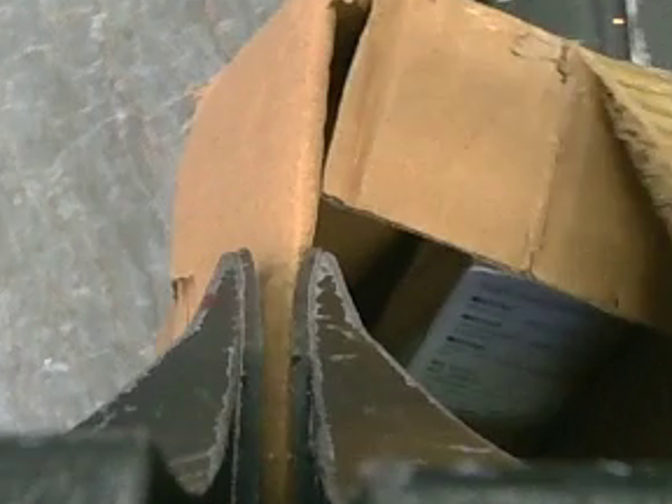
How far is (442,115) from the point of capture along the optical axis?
17.3cm

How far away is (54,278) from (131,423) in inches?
12.52

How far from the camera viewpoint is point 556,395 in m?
0.243

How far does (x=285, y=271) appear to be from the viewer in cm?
13.9

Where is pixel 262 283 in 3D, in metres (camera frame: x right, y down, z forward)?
(-0.011, 0.005, 0.140)

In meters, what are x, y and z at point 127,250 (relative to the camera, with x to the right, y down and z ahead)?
(-0.089, -0.001, 0.388)

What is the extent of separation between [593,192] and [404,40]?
1.87 inches

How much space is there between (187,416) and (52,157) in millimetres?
328

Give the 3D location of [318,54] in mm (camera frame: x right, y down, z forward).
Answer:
(-3, -36, 166)

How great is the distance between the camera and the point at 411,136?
0.565 ft

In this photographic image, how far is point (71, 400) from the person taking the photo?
382mm

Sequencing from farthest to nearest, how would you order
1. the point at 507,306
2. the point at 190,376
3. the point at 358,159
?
1. the point at 507,306
2. the point at 358,159
3. the point at 190,376

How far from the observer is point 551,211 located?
0.178 meters

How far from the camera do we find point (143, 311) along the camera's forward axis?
0.386 meters

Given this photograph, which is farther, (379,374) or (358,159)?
(358,159)

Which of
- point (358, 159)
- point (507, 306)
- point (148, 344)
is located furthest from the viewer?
point (148, 344)

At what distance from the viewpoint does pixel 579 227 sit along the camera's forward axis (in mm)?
180

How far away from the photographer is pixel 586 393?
23.8 centimetres

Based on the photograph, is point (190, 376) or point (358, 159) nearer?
point (190, 376)

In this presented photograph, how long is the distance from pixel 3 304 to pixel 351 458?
0.341m

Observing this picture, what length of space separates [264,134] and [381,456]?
104mm

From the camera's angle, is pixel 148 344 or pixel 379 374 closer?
pixel 379 374

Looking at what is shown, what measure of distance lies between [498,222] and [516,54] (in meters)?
0.033
